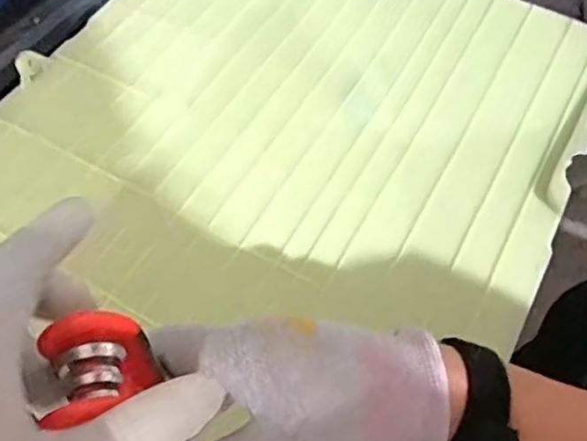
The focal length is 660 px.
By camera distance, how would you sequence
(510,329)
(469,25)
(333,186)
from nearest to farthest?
(510,329)
(333,186)
(469,25)

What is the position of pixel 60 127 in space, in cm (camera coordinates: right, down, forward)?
(-17.1, -7.0, 49.5)

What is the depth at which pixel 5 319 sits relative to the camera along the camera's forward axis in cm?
21.0

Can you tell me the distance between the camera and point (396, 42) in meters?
0.522

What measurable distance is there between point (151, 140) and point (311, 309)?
0.174m

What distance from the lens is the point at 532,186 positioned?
451 millimetres

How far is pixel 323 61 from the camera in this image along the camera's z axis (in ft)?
1.706

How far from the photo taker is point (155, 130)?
48.6cm

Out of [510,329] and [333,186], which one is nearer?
[510,329]

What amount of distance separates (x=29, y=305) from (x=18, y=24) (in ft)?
1.457

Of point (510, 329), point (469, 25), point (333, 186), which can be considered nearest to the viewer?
point (510, 329)

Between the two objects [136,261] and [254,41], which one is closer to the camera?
[136,261]

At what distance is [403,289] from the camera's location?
1.377 feet

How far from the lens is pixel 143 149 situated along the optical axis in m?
0.478

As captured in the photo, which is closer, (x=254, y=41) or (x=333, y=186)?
(x=333, y=186)

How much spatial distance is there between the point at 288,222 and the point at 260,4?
0.211 meters

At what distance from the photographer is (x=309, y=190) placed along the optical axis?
18.26 inches

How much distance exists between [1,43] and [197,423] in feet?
1.565

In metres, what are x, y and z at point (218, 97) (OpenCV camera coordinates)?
(-0.057, -0.095, 0.502)

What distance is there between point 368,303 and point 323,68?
0.201 metres

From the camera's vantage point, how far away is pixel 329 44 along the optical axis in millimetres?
528

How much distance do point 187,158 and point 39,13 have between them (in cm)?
23.3

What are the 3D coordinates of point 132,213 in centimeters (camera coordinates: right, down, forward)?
(-10.8, -0.6, 45.5)
